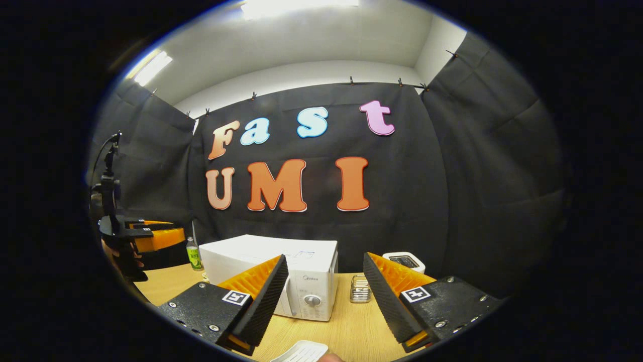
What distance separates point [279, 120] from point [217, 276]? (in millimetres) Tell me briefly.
Straight-line distance, point [279, 120] to point [217, 276]: 955 millimetres.

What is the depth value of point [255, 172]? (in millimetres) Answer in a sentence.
In this image, the depth of point [255, 172] is roughly 842 millimetres.

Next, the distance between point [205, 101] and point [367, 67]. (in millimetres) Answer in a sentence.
Measured point to point, point [205, 101] and point [367, 67] are 1972 millimetres apart.

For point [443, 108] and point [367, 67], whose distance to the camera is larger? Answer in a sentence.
Between point [443, 108] and point [367, 67], the object deeper in the scene is point [367, 67].

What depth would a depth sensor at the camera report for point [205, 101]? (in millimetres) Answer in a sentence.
In camera coordinates, point [205, 101] has a depth of 1355 millimetres.

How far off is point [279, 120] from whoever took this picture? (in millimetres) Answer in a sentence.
The scene depth at point [279, 120] is 886 millimetres.

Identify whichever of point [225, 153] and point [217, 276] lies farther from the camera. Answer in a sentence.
Between point [225, 153] and point [217, 276], the more distant from the lens is point [225, 153].

